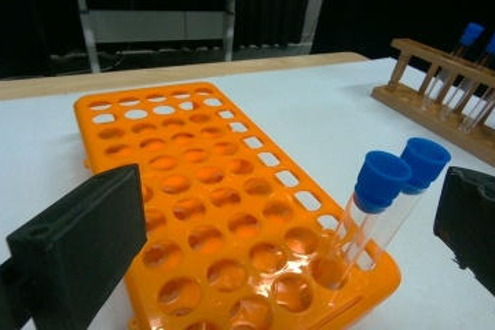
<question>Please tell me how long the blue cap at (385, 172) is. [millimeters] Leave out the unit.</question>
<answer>23</answer>
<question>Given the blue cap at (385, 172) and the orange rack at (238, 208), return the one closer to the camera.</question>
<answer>blue cap</answer>
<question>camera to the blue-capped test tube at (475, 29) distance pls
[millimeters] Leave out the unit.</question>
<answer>336</answer>
